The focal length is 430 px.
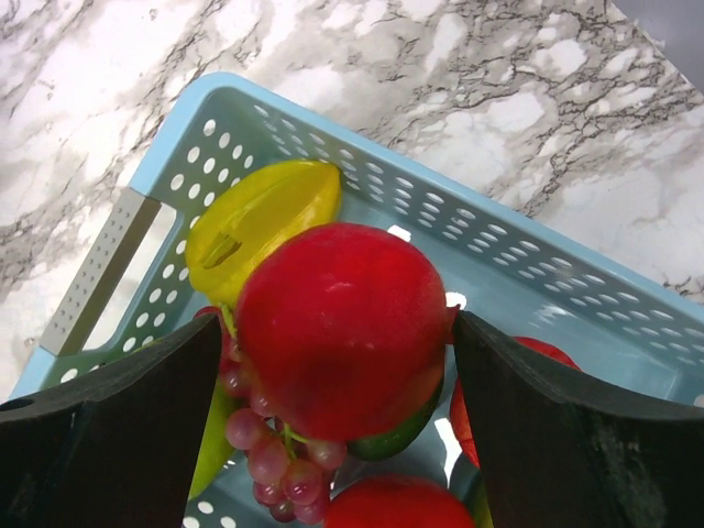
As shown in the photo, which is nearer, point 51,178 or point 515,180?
point 515,180

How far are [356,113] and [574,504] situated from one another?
0.785ft

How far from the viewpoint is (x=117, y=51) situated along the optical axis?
286 millimetres

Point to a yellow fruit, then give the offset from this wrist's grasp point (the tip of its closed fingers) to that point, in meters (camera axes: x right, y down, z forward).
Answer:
[259, 215], offset (-0.040, -0.044, 0.057)

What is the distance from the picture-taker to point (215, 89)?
18.7 centimetres

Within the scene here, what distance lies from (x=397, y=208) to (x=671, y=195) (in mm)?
160

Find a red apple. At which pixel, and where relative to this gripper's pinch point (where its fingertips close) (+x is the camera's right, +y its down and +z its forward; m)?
(329, 297), offset (-0.001, -0.011, -0.027)

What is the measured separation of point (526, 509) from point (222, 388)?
153 millimetres

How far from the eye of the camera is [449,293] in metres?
0.249

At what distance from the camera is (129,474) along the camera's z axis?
0.088 metres

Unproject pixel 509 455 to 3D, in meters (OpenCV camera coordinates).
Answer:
(0.036, 0.043, 0.098)

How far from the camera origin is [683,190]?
24.4cm

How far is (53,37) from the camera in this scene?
0.292 meters

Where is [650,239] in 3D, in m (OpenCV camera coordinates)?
(0.169, -0.015, 0.244)

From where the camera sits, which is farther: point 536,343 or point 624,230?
point 624,230

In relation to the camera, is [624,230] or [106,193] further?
[106,193]

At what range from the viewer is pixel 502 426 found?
10.3 centimetres

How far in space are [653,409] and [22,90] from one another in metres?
0.381

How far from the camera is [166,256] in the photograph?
22.1cm
